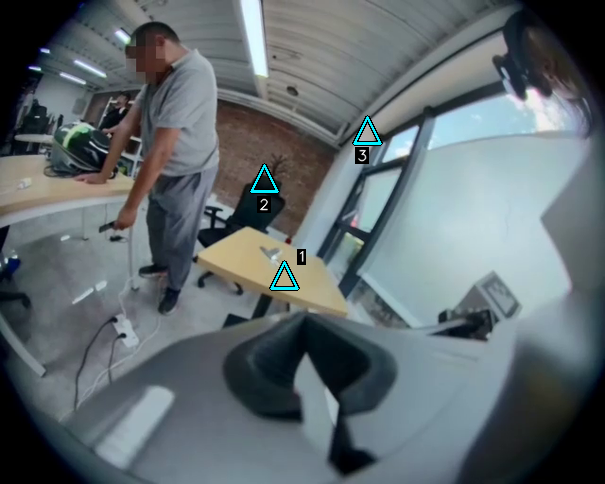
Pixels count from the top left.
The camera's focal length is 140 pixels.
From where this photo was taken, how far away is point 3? Around 172 cm
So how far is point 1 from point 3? Around 240 cm
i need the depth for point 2 Around 144 cm
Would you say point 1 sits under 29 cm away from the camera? No
